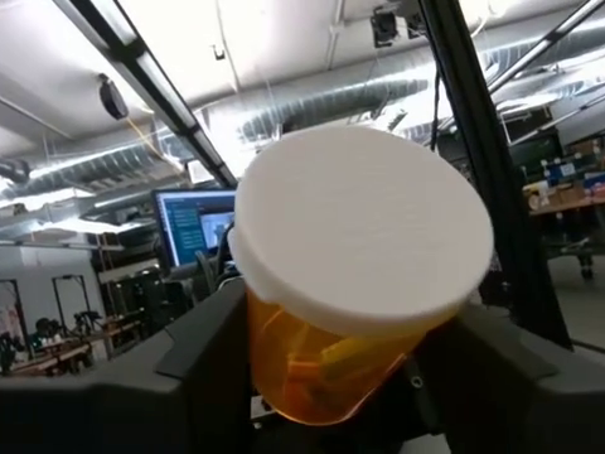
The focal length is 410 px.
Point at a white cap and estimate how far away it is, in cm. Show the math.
Position in the image: (362, 233)
Opposite edges: (244, 174), (474, 289)
Size in pixels = sqrt((474 - 244)**2 + (289 - 174)**2) = 257 px
Physical size ~ 4.2 cm
Distance = focal length * physical size / size in pixels = 410 * 4.2 / 257 = 6.7 cm
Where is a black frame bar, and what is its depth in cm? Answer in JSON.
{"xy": [518, 245], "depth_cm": 44.7}
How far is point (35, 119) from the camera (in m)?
3.95
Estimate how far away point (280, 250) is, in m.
0.07
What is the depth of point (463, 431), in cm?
7.7
